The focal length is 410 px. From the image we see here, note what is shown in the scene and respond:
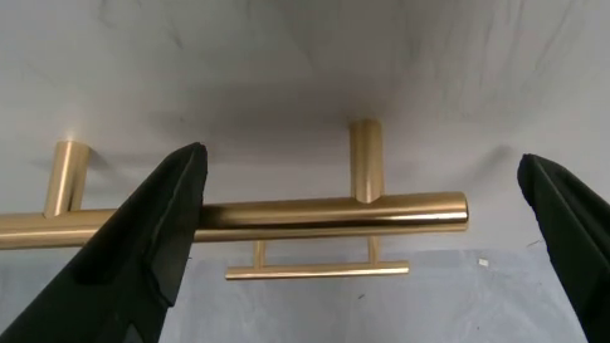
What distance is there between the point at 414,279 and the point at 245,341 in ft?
0.745

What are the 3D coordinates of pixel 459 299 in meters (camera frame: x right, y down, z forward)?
(0.191, 0.158, 0.491)

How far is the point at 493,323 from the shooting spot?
473 mm

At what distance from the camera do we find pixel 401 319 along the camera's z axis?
0.497 meters

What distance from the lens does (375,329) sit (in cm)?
49.8

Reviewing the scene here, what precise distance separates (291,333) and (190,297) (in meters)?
0.142

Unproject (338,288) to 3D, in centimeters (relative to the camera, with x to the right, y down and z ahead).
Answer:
(4.4, 15.0, 52.5)

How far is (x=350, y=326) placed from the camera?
50.7 centimetres

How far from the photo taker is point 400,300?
0.505 metres

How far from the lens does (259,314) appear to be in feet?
1.750

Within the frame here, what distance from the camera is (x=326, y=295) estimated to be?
0.526 m

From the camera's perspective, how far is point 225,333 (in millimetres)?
532

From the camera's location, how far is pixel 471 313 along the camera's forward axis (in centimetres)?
48.2

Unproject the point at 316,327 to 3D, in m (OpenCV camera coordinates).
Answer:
(0.015, 0.196, 0.514)
